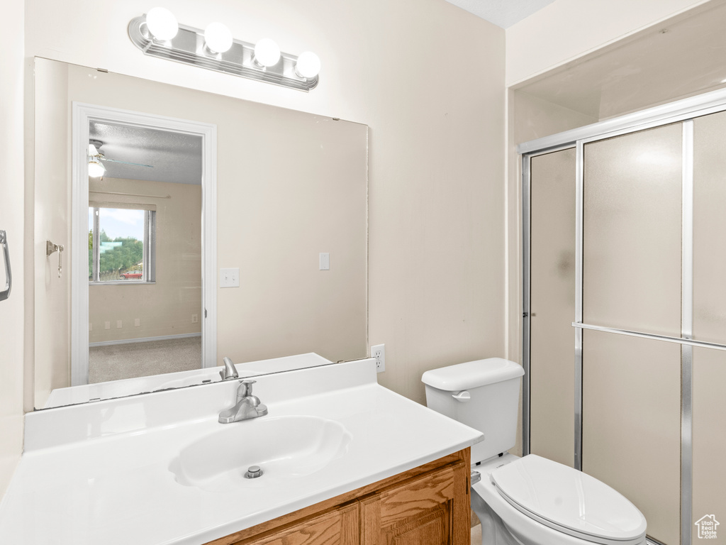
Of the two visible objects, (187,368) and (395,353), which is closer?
(187,368)

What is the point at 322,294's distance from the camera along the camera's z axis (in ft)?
4.93

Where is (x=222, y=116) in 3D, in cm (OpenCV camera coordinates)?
(-45, -50, 129)

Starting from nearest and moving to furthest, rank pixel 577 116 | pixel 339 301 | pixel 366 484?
pixel 366 484 → pixel 339 301 → pixel 577 116

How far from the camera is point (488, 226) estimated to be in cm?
201

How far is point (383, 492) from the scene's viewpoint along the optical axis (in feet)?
3.10

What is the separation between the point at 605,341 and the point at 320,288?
135cm

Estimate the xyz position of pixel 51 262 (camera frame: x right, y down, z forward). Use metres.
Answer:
(-0.81, -0.02, 1.05)

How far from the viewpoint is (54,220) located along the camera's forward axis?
1056mm

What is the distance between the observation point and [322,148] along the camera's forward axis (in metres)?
1.48

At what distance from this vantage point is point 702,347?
155 centimetres

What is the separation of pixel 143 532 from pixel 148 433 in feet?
1.51

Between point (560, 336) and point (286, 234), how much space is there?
4.84 feet

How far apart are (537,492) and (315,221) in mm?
1228

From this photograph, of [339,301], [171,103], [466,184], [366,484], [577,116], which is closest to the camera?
[366,484]

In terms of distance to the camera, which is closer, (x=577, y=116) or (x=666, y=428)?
(x=666, y=428)

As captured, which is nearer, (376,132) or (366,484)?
(366,484)

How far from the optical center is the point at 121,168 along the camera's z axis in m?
1.13

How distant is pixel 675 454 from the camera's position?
1.65 m

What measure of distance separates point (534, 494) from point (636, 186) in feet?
4.34

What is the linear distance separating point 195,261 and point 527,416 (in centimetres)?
182

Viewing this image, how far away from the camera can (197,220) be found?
1258 millimetres

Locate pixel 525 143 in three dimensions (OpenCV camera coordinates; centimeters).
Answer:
(83, -66, 207)
